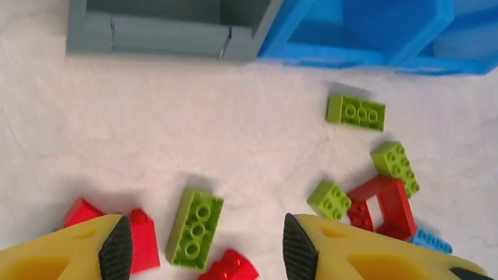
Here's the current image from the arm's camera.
Of the studded lime-green lego at (347,110) and the lime green lego at (198,214), how many sit further left in the photo than the lime green lego at (198,214): one or none?
none

Suppose a toss meant for the studded lime-green lego at (347,110) hit the lime green lego at (198,214) instead. Did it go wide to the left or right of the target, as seen by the camera?
left

In a top-to-bottom list of what's in the photo, would the lime green lego at (198,214) be placed after the red lego at (231,274)?
no

